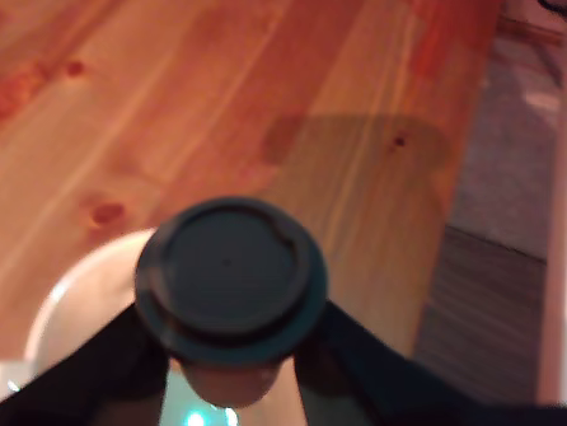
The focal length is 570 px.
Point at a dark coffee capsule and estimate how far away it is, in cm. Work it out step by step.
Position in the image: (229, 281)
Edge pixels: (164, 346), (309, 236)
Size in the image = √((309 - 164)² + (346 - 236)²) = 182 px
Actual size ≈ 3.3 cm
Distance = focal length · actual size / size in the image = 570 · 3.3 / 182 = 10.3 cm
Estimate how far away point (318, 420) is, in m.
0.101
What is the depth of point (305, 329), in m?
0.099
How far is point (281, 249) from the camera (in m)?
0.106
